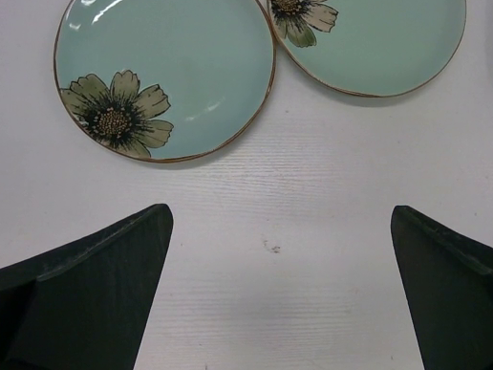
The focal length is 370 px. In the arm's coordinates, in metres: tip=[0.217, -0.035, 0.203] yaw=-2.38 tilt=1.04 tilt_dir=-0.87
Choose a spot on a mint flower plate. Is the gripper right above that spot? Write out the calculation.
Mint flower plate: pixel (376, 10)
Where the gripper would land: (270, 221)
Offset right in the picture ≈ 0.105 m
Offset up in the picture ≈ 0.210 m
Picture right, in the arm's axes = (cos(yaw), sin(yaw)) = (cos(-2.38), sin(-2.38)) = (-0.724, -0.690)
Picture up, in the arm's axes = (-sin(yaw), cos(yaw)) = (0.690, -0.724)
Move = offset right × picture right + offset up × picture up = 0.105 × (-0.724, -0.690) + 0.210 × (0.690, -0.724) = (0.069, -0.224) m
Target = tip + move = (0.217, -0.035) + (0.069, -0.224) = (0.286, -0.259) m
Length of the move = √(0.069² + (-0.224)²) = 0.234 m
Lined up (within 0.02 m)? 0.234 ≥ 0.02, so no
